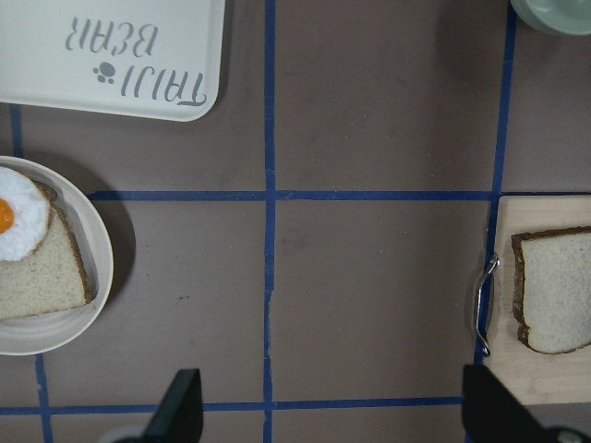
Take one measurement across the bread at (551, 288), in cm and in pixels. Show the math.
Real span ≈ 13.5 cm
Endpoints: (551, 230), (551, 353)
Span in pixels = 353 − 230 = 123 px
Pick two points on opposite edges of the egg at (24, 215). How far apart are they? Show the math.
Real span ≈ 7.7 cm
Endpoints: (24, 176), (24, 257)
Span in pixels = 257 − 176 = 81 px
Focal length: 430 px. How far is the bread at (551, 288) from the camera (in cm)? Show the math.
Distance from the camera = focal length × real span ÷ span in pixels = 430 × 13.5 ÷ 123 = 47.2 cm
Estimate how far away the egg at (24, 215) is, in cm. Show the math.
Distance from the camera = focal length × real span ÷ span in pixels = 430 × 7.7 ÷ 81 = 40.9 cm
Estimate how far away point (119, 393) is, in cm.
47.0
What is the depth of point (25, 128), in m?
0.41
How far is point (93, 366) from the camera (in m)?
0.46
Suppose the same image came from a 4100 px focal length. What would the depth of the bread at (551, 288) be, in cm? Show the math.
Distance from the camera = focal length × real span ÷ span in pixels = 4100 × 13.5 ÷ 123 = 450.0 cm
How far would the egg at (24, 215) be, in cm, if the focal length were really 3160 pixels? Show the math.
Distance from the camera = focal length × real span ÷ span in pixels = 3160 × 7.7 ÷ 81 = 300.4 cm
